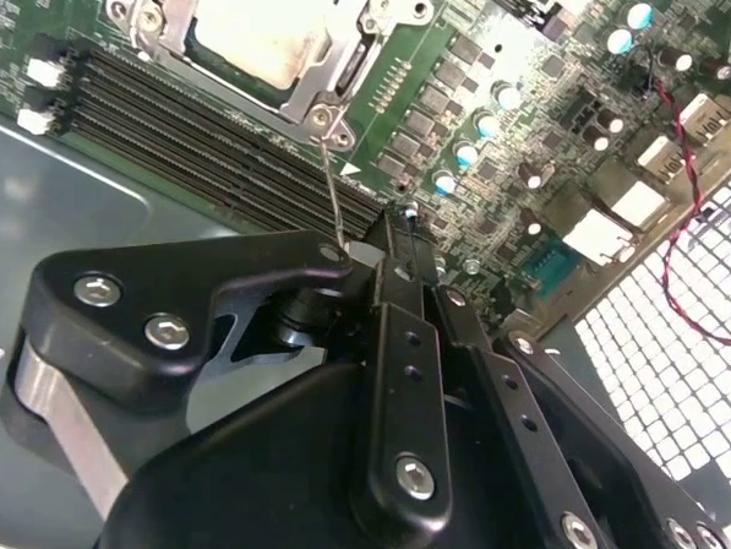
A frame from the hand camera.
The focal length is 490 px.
> Okay, the silvery cpu cover at <349, 72> versus point <347, 264>: which one's closer to the camera?
[1] the silvery cpu cover at <349, 72> [2] point <347, 264>
2
> Which is further into the scene, point <274, 460> or point <110, 159>?
[1] point <274, 460> [2] point <110, 159>
2
> Compute the depth of point <34, 151> in camera coordinates.
[1] 7.7 inches [2] 12.9 inches [3] 21.7 inches [4] 4.5 inches
1
> What's the distance to point <514, 118> from the camera position?
[1] 7.5 inches [2] 14.2 inches
1
